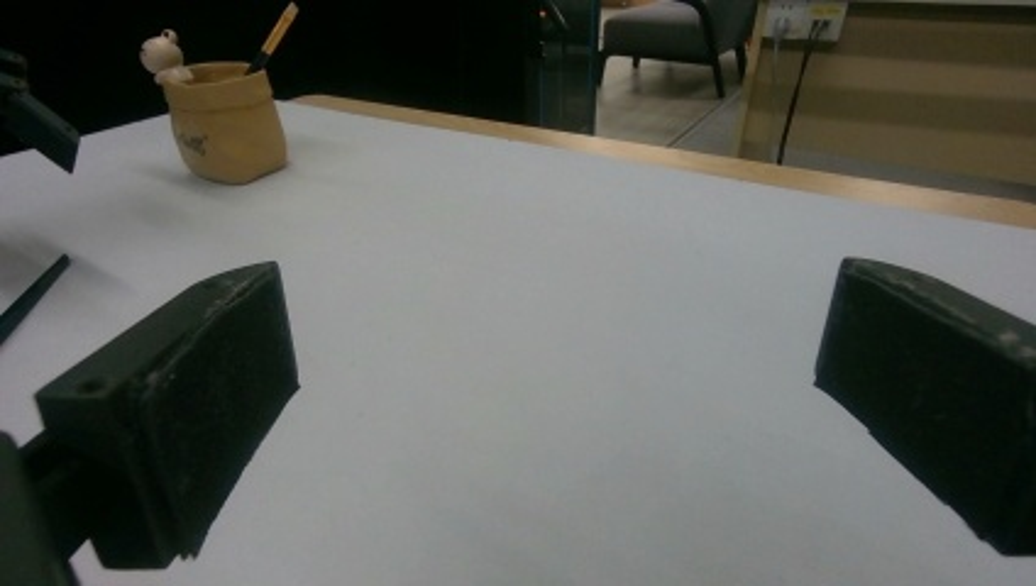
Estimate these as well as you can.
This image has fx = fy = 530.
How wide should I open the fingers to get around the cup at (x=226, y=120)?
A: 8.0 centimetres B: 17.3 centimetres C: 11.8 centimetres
A
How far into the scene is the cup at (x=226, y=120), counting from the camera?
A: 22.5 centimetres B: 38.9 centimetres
B
